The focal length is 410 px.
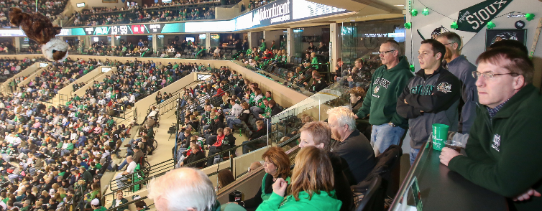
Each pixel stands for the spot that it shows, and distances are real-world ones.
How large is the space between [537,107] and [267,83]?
43.1 feet

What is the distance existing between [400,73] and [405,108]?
69 cm

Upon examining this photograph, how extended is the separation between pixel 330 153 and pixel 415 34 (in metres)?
3.01

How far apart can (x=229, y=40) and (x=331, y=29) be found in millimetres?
14655

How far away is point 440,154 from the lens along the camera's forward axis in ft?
6.67

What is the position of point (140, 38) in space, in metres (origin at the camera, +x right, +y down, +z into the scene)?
(-11.20, -5.76, 34.54)

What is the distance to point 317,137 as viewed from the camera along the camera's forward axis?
2.93m

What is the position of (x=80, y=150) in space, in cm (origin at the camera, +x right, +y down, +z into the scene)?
(-636, 150, 1328)

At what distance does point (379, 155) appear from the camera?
10.1 feet

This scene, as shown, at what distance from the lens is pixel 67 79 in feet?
87.3

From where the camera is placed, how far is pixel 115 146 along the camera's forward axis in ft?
41.6

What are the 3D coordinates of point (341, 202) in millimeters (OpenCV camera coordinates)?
(374, 516, 2154)

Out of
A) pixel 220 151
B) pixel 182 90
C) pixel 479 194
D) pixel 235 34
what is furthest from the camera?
pixel 235 34

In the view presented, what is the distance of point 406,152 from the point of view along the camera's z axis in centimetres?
481

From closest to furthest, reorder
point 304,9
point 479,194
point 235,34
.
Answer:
point 479,194, point 304,9, point 235,34

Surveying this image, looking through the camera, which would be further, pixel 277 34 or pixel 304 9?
pixel 277 34

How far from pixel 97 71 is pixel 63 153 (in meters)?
13.9

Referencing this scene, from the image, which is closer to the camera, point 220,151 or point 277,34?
point 220,151

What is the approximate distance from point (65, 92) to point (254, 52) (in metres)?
12.5

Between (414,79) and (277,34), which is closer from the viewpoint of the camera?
(414,79)

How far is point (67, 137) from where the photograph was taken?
1544cm

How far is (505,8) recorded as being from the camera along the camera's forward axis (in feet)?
14.8

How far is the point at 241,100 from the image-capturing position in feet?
39.8
